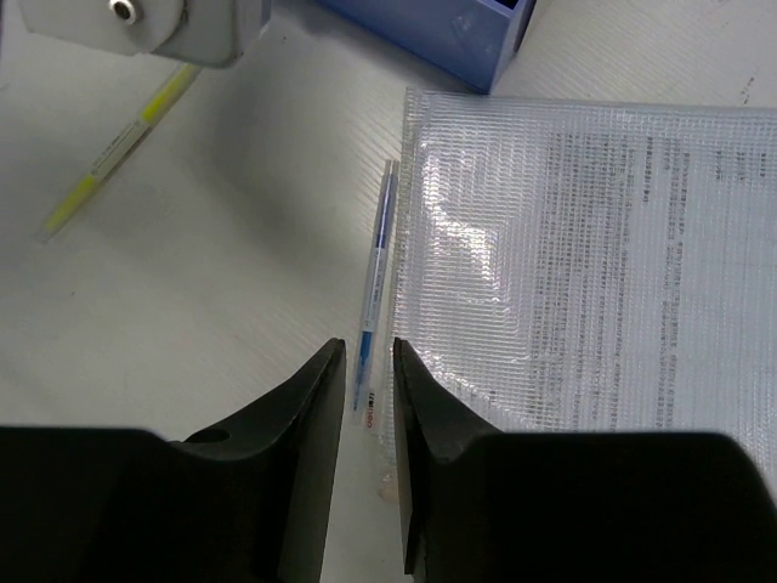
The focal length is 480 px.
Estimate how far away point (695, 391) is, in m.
0.26
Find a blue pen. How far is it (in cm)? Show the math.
Pixel: (379, 258)
Edge pixels: (361, 422), (388, 160)
Apparent size = √((388 − 361)² + (422 − 160)²) = 263 px
Actual size ≈ 15.5 cm
Distance from the camera = focal length × actual size / apparent size = 480 × 15.5 / 263 = 28.3 cm
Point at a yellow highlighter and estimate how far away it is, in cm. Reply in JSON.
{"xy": [174, 88], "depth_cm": 29.7}
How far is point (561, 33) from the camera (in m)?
0.28
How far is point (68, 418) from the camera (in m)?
0.29
